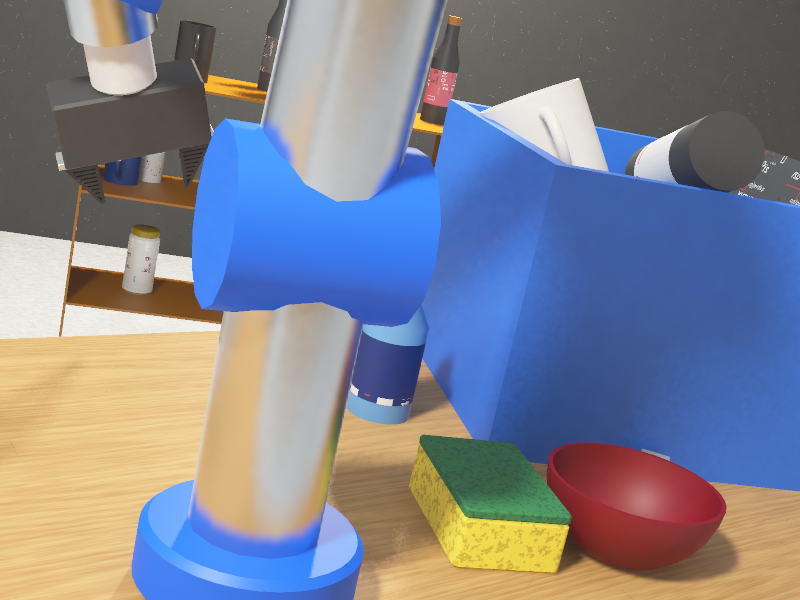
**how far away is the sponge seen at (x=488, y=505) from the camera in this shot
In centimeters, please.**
Approximately 69.9 cm.

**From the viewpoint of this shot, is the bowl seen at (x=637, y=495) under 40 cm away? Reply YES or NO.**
NO

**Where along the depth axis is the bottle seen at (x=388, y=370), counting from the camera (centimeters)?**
Roughly 88.2 cm from the viewpoint.

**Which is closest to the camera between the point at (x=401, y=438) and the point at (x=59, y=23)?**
That's the point at (x=401, y=438).

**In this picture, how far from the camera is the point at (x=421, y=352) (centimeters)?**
Depth: 89.3 cm.

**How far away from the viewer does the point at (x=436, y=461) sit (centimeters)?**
74.7 cm.

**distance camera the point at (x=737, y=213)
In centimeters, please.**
It's roughly 85.4 cm from the lens.

